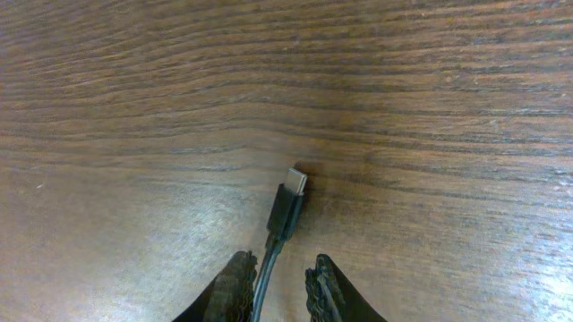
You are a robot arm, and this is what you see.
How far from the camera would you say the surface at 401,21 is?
Approx. 8.4 centimeters

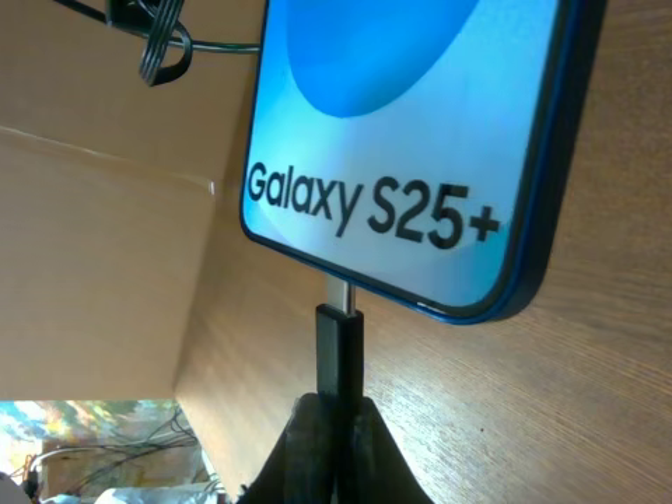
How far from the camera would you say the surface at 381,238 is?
Approx. 7.5 centimeters

